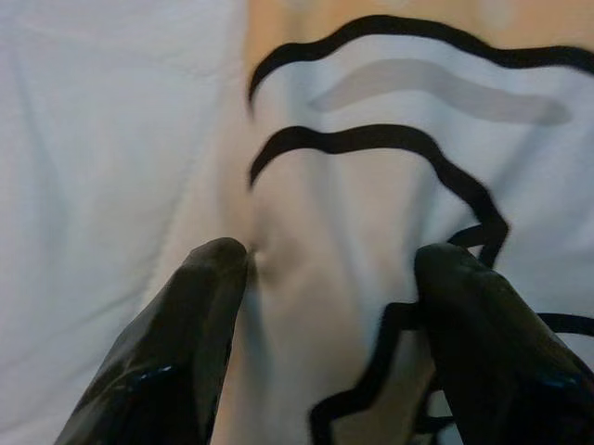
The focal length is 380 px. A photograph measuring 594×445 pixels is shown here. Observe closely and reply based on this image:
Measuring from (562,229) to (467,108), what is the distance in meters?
0.038

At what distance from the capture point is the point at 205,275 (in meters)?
0.078

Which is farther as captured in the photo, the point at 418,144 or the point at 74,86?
the point at 74,86

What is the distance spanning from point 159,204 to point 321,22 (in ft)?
0.224

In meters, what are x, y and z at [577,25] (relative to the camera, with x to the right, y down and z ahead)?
(0.065, -0.047, 0.089)

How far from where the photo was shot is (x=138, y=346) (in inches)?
2.42

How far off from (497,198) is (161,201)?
0.093m

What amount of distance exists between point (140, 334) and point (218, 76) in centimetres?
7.8

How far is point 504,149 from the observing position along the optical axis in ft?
0.304

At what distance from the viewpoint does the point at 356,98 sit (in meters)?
0.092

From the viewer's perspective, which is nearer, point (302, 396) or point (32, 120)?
point (302, 396)

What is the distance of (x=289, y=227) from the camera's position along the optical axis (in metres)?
0.089

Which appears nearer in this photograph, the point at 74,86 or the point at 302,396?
the point at 302,396

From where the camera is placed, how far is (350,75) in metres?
0.093

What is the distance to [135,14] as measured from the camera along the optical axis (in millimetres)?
122

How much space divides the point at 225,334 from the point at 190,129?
0.218 feet

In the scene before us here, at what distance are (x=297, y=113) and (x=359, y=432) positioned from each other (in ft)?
0.252

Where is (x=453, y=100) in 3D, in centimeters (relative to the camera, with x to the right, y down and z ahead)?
(3.8, -3.1, 9.4)

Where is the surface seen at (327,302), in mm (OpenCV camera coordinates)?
(6, 18, 87)

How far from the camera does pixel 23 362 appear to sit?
10.7cm

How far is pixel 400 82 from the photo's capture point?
92 mm
